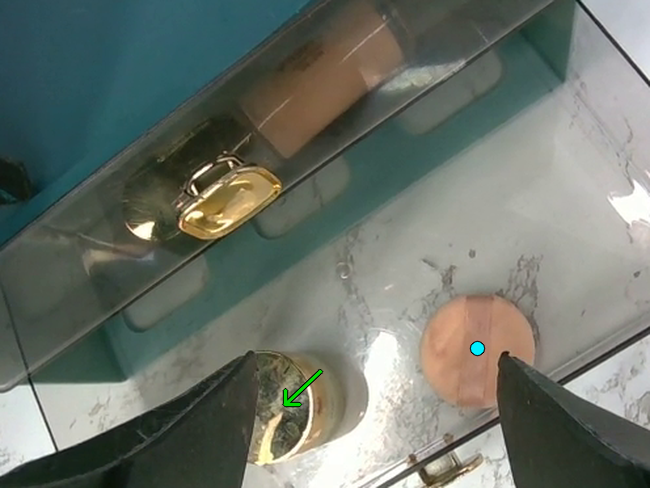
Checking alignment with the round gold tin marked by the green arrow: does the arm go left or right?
Left

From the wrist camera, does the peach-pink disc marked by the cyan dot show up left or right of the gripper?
Right

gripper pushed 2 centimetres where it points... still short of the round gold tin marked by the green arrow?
Yes

